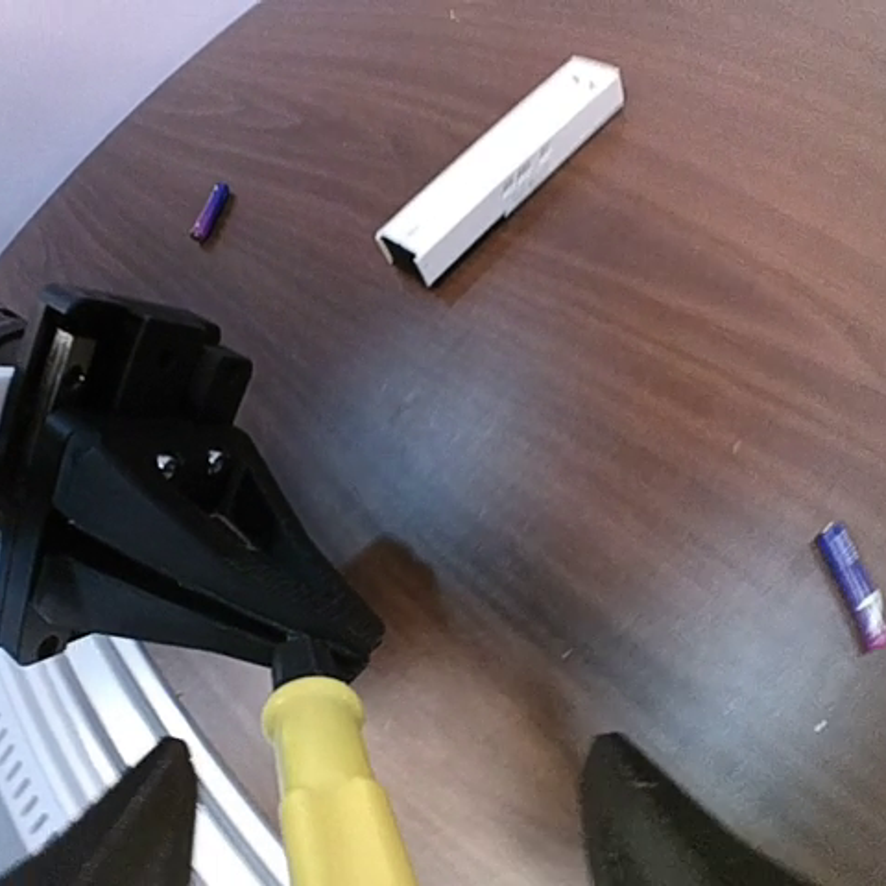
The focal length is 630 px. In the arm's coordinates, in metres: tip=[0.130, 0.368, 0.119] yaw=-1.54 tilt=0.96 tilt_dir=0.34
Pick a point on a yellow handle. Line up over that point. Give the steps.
Yellow handle: pixel (327, 778)
Where the gripper would land: (389, 774)
Error right in the image ~ -0.006 m
Error up in the image ~ 0.000 m
Image right, in the arm's axes = (cos(yaw), sin(yaw)) = (cos(-1.54), sin(-1.54)) = (0.031, -1.000)
Image up, in the arm's axes = (-sin(yaw), cos(yaw)) = (1.000, 0.031)
Move = error right * image right + error up * image up = -0.006 * (0.031, -1.000) + 0.000 * (1.000, 0.031) = (0.000, 0.006) m
Target = tip + move = (0.130, 0.368) + (0.000, 0.006) = (0.130, 0.374) m
Length of the move = sqrt(0.000**2 + 0.006**2) = 0.006 m
Already lined up (within 0.02 m)? 0.006 < 0.02, so yes
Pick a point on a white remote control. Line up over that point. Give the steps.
White remote control: pixel (504, 172)
Where the gripper would land: (389, 774)
Error right in the image ~ 0.024 m
Error up in the image ~ 0.229 m
Image right, in the arm's axes = (cos(yaw), sin(yaw)) = (cos(-1.54), sin(-1.54)) = (0.031, -1.000)
Image up, in the arm's axes = (-sin(yaw), cos(yaw)) = (1.000, 0.031)
Move = error right * image right + error up * image up = 0.024 * (0.031, -1.000) + 0.229 * (1.000, 0.031) = (0.230, -0.017) m
Target = tip + move = (0.130, 0.368) + (0.230, -0.017) = (0.360, 0.351) m
Length of the move = sqrt(0.230**2 + (-0.017)**2) = 0.231 m
Already lined up (within 0.02 m)? 0.231 >= 0.02, so no
